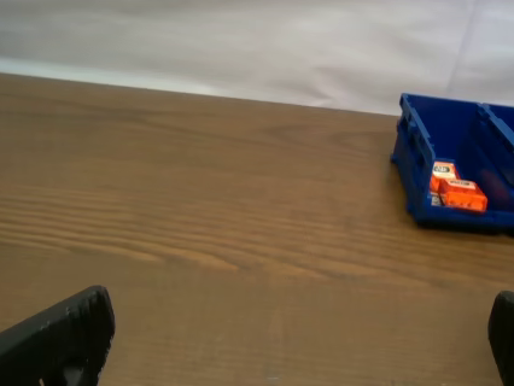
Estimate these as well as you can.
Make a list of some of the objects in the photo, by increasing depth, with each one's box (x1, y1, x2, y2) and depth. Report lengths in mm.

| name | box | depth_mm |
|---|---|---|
| small orange box | [439, 179, 487, 212] | 372 |
| small orange box | [431, 160, 458, 193] | 451 |

